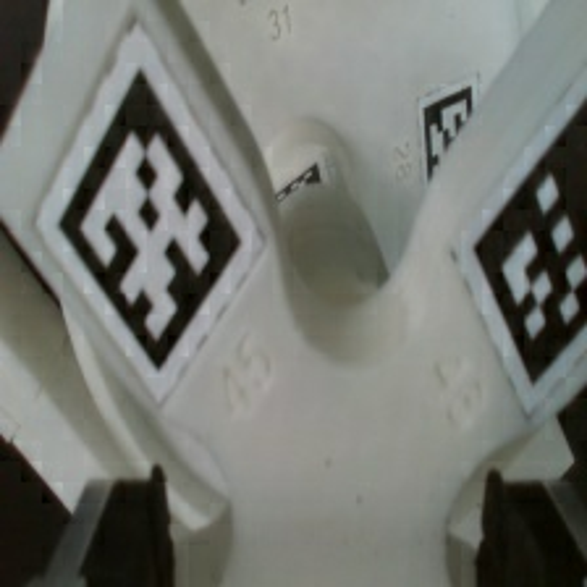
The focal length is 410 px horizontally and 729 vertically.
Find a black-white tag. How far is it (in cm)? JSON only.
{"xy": [142, 216], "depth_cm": 6.3}
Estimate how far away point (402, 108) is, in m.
0.171
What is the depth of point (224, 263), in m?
0.065
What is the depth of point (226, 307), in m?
0.067
